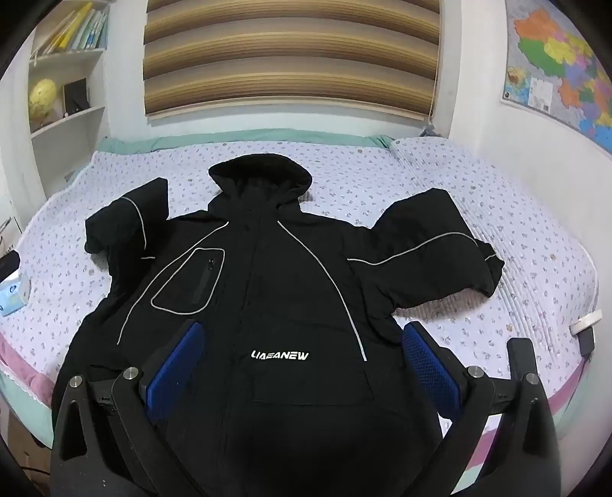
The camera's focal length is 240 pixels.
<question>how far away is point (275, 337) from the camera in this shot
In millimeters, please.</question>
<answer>approx. 341 mm</answer>
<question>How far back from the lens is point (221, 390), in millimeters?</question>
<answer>approx. 263 mm</answer>
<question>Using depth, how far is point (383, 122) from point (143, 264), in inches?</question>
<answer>approx. 43.9 in</answer>
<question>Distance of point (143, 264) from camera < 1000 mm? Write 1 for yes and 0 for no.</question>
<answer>1</answer>
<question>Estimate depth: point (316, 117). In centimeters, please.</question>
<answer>approx. 96.8 cm</answer>
